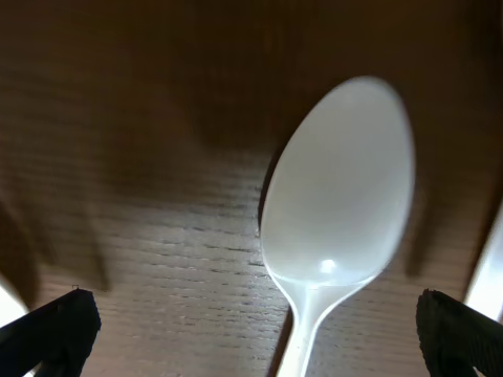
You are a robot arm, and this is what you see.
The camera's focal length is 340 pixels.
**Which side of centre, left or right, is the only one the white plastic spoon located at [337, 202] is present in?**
Right.

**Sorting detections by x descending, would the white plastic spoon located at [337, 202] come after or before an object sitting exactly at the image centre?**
Before.

